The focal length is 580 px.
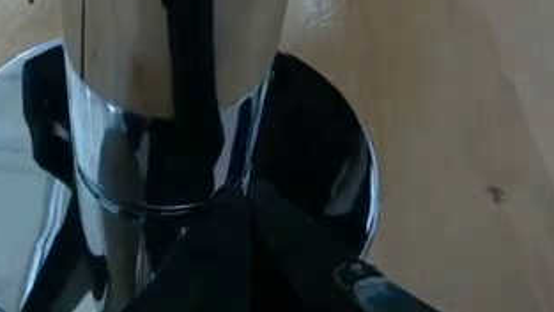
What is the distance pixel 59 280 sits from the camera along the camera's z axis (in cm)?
11.3

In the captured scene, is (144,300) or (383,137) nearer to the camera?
(144,300)

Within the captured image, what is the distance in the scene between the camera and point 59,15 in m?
0.177

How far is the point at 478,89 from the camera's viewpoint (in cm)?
18.2

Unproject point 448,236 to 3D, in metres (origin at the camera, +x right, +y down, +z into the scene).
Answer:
(0.039, 0.018, 0.142)

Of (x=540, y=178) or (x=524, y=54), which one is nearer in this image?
(x=540, y=178)

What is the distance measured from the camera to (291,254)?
0.079 m

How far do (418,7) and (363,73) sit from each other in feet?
0.156

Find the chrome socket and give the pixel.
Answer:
(153, 124)

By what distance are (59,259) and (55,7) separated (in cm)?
9.9

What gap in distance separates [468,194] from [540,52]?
0.077m

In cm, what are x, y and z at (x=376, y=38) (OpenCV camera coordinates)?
(3.2, -3.9, 19.3)

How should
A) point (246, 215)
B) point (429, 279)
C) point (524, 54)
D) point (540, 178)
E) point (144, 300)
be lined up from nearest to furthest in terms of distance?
point (144, 300) → point (246, 215) → point (429, 279) → point (540, 178) → point (524, 54)

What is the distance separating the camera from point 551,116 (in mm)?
179

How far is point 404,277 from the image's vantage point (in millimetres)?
133

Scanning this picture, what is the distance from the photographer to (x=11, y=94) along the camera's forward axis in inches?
5.59

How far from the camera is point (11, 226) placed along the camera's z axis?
119 mm

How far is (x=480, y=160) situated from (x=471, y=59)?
0.046 metres
